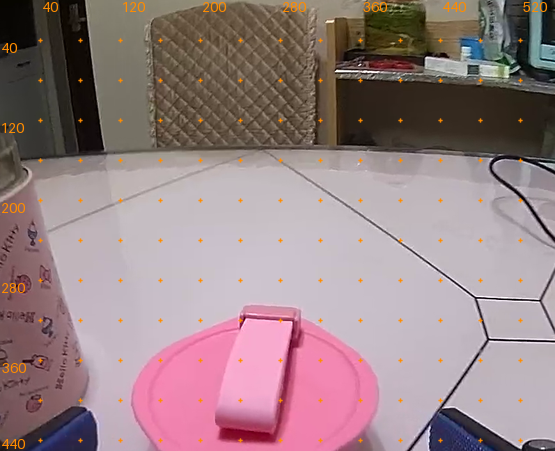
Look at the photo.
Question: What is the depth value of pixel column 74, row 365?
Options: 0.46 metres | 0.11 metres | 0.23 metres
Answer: 0.23 metres

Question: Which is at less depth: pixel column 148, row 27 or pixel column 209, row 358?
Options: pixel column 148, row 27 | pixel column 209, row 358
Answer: pixel column 209, row 358

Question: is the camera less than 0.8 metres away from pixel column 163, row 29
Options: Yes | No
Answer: No

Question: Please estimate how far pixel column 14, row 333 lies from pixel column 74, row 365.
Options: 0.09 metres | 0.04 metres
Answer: 0.04 metres

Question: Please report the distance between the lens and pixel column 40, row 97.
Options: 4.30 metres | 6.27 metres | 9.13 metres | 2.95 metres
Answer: 2.95 metres

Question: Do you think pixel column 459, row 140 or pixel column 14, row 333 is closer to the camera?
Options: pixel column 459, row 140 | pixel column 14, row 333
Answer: pixel column 14, row 333

